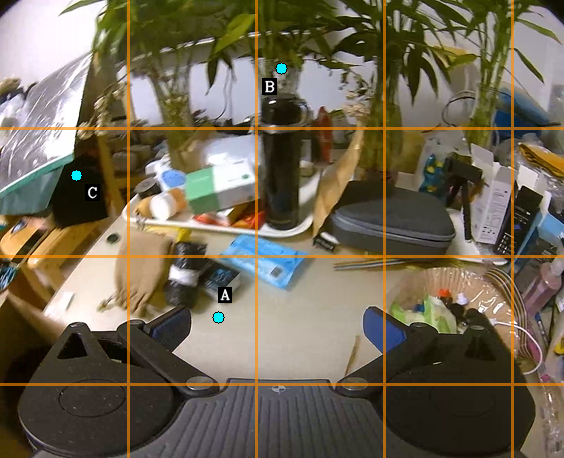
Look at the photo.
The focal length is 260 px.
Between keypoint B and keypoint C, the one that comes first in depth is keypoint B.
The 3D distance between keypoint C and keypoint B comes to 0.619 metres.
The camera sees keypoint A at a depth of 0.362 metres.
